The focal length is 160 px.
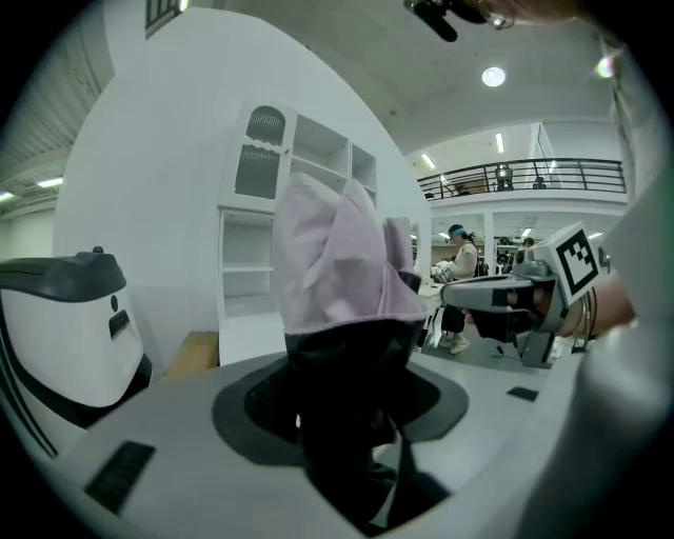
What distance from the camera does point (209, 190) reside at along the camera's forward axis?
61.9 centimetres

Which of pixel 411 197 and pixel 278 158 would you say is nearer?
pixel 278 158

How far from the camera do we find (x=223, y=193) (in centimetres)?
49.8

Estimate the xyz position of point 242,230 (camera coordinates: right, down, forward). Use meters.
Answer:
(-0.504, -0.216, 0.760)

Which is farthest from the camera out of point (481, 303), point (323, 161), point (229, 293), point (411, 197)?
point (411, 197)

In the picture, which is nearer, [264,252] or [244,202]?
[244,202]

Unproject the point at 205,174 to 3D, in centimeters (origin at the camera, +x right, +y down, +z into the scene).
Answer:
(-66.6, -48.9, 59.3)

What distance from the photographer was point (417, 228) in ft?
6.134

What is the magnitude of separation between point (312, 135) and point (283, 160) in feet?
1.273

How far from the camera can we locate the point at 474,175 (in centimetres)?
286.9

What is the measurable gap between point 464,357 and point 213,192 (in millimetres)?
2642

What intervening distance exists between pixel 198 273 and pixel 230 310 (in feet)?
0.815

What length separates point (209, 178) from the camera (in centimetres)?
60.7

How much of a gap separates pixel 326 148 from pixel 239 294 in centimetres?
108.9

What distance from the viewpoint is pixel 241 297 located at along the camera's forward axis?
0.786m

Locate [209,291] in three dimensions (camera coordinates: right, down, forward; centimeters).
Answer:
(-64.6, 10.4, 67.0)

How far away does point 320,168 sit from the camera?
77.7 centimetres

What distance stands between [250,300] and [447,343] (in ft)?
7.082

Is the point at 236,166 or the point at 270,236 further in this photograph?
the point at 270,236

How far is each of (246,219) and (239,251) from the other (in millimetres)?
194

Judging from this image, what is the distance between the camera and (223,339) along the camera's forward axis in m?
0.464

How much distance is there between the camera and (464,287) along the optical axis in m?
0.147

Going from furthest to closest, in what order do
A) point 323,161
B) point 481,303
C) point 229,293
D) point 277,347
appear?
1. point 323,161
2. point 229,293
3. point 277,347
4. point 481,303
